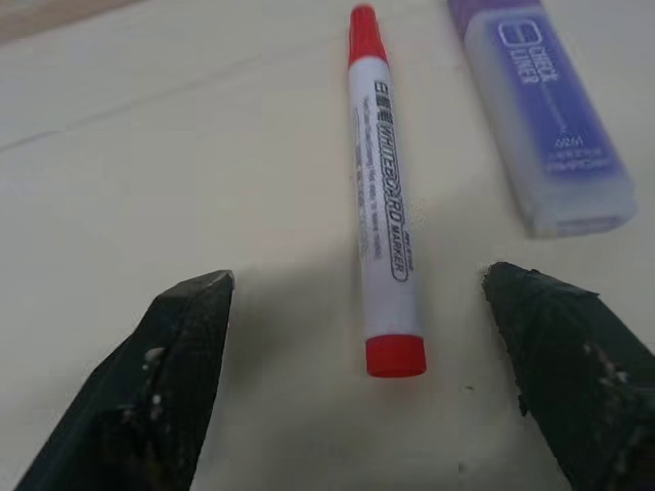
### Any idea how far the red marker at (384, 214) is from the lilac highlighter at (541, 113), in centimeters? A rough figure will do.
5cm

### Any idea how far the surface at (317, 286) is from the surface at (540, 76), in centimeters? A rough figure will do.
9cm

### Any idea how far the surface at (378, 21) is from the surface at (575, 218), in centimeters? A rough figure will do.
10cm

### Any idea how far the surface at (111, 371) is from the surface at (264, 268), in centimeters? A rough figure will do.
5cm

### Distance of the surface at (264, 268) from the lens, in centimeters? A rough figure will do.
11cm

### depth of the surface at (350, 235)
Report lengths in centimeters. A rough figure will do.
11cm

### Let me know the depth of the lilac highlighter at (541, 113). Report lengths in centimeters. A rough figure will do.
11cm

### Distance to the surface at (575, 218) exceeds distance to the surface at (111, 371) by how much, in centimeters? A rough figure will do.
4cm

